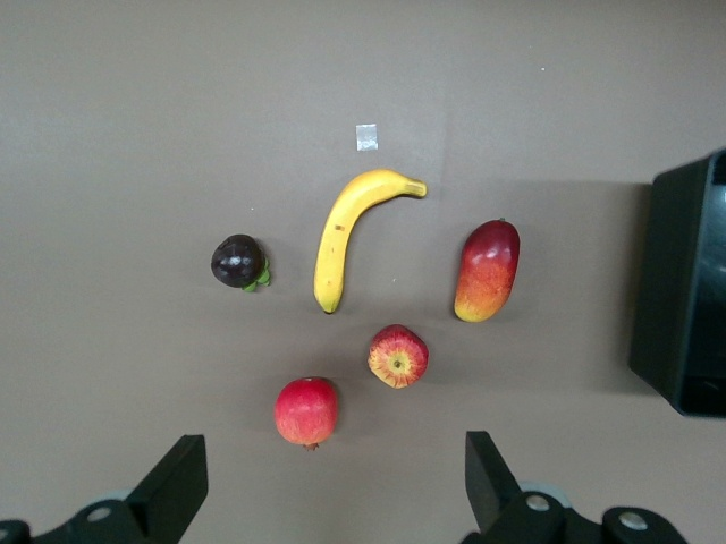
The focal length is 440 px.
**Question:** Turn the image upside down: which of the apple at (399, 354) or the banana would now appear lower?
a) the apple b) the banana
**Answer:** b) the banana

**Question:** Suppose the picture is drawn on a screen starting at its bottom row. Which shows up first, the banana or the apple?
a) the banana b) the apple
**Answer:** b) the apple

